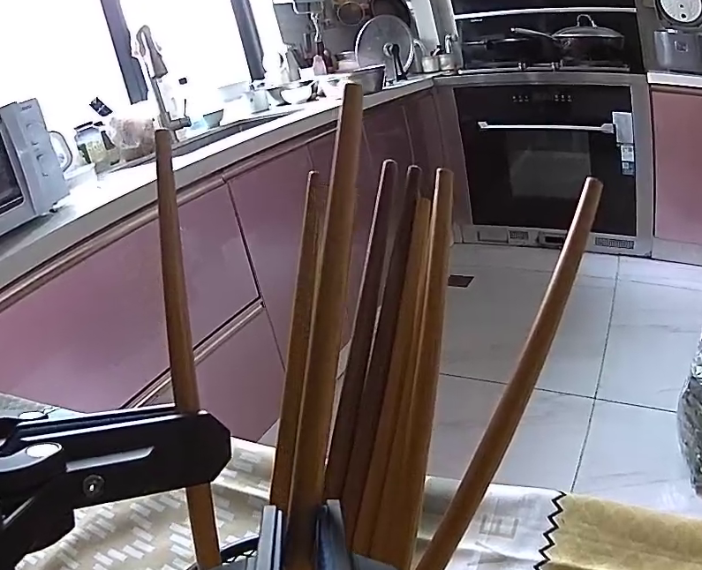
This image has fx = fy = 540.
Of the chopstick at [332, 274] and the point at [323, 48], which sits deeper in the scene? The point at [323, 48], it's more distant.
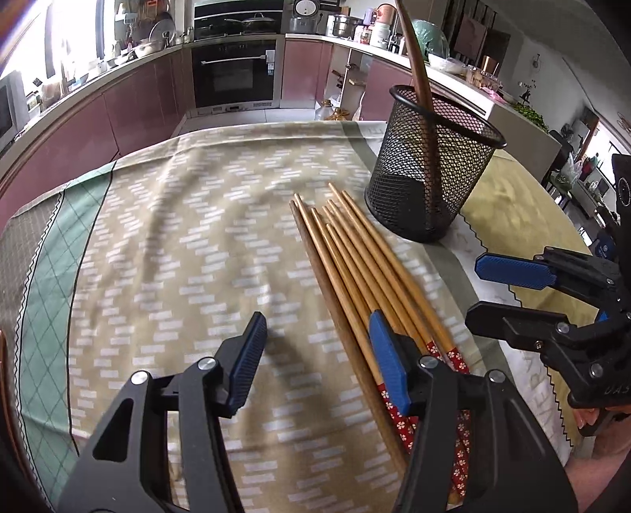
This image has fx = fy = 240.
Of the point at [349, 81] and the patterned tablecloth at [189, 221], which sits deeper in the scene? The point at [349, 81], it's more distant.
